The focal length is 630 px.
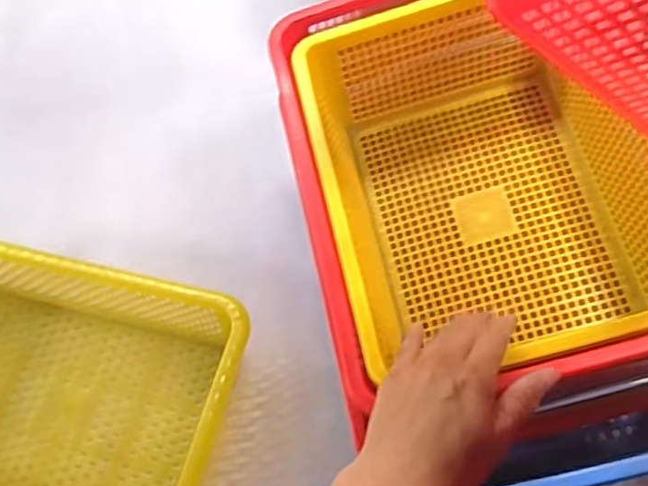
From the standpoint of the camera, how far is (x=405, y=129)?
60.4 cm

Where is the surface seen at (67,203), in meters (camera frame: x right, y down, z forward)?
(-0.299, -0.043, 0.756)

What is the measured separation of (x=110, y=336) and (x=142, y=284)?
11.1 cm

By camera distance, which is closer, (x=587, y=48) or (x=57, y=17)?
(x=587, y=48)

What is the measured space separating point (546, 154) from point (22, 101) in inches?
25.00

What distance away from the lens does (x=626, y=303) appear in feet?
1.61

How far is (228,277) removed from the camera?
2.301 feet

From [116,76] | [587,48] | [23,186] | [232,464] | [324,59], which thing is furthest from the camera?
[116,76]

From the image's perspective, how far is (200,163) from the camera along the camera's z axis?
2.437ft

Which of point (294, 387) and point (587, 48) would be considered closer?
point (587, 48)

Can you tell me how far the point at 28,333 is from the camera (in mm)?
679

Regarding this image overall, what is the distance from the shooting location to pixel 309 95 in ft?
1.68

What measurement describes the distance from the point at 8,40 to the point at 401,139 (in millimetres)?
580

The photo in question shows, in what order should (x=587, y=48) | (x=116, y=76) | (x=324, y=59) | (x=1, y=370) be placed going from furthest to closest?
(x=116, y=76), (x=1, y=370), (x=324, y=59), (x=587, y=48)

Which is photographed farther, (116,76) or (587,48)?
(116,76)

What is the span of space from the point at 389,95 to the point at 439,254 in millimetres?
159

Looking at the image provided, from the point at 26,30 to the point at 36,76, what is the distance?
82 mm

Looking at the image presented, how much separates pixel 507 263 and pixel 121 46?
1.982ft

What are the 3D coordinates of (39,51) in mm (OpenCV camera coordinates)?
(-368, -244, 861)

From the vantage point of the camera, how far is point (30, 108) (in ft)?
2.69

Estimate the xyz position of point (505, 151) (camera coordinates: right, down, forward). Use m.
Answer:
(0.164, -0.081, 0.579)

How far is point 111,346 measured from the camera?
66.9 cm

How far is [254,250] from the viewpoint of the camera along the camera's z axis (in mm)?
710
